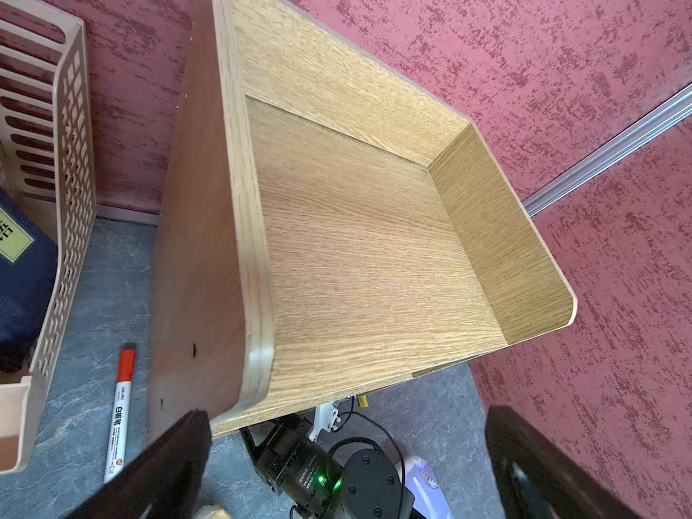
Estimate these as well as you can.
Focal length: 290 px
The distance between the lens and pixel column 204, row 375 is thirteen centimetres.
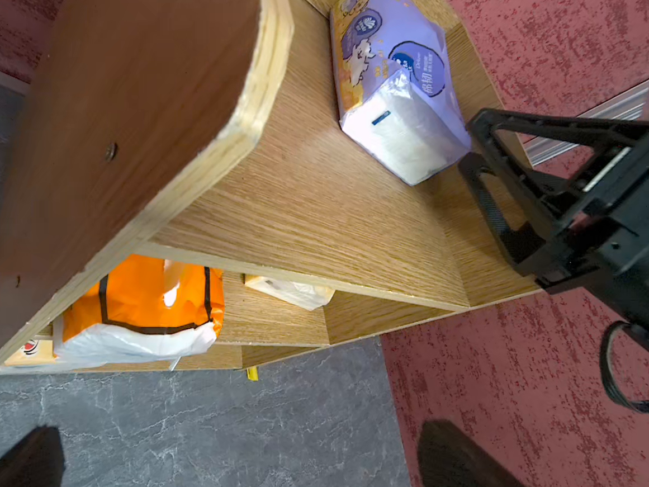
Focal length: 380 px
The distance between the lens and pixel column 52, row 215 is eighteen centimetres.
